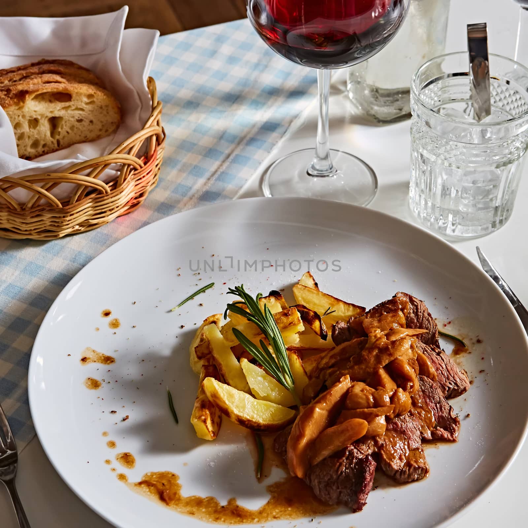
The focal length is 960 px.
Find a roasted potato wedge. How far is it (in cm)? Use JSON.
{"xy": [247, 408], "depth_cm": 51.1}
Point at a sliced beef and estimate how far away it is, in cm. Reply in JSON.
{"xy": [389, 319], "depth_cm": 53.1}
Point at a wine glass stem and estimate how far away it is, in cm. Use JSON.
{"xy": [322, 140], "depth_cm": 67.7}
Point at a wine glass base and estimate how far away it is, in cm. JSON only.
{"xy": [324, 187], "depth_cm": 69.5}
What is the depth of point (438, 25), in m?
0.69
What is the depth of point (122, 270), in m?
0.61
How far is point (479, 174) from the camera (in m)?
0.62
